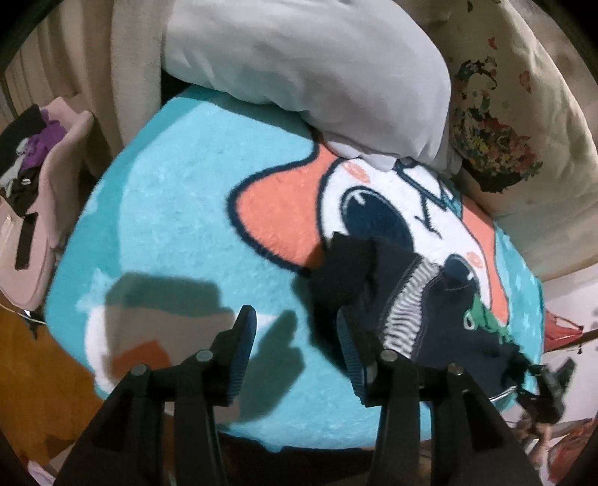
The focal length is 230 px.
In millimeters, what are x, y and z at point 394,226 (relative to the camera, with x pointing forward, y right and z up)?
(240, 110, 27)

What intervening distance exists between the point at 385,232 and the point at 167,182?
218 mm

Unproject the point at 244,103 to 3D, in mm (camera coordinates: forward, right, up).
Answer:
(225, -62, 172)

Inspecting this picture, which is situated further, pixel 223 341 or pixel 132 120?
pixel 132 120

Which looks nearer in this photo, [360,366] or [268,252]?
[360,366]

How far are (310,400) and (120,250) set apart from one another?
0.19m

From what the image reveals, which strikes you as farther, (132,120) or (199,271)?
(132,120)

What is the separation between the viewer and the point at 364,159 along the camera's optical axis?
0.26 m

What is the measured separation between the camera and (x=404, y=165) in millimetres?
285

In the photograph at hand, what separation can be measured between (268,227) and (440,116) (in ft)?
0.79

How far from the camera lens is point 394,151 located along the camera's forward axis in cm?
25.2

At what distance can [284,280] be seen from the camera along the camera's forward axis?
176mm

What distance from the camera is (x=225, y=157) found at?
193 mm

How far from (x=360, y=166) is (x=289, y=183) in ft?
0.33

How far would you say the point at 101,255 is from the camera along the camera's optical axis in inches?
5.19

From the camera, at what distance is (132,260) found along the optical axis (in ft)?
0.46

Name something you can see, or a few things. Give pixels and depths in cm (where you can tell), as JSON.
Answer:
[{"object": "wooden floor", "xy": [41, 370]}, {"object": "turquoise cartoon blanket", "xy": [168, 209], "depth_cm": 16.1}, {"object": "floral cushion", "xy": [497, 123]}, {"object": "white pillow", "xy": [299, 71], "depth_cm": 15.8}]

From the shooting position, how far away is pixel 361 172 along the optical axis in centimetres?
25.0
